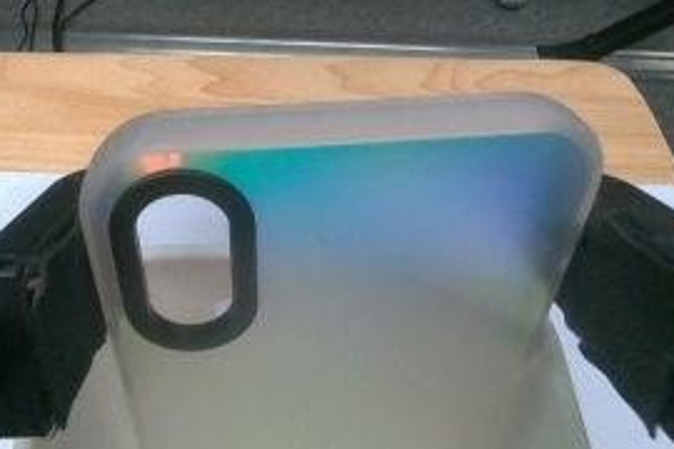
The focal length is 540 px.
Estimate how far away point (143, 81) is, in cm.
30.0
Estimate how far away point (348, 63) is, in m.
0.304
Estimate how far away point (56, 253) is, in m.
0.070
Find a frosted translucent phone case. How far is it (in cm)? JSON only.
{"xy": [378, 360], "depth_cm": 8.7}
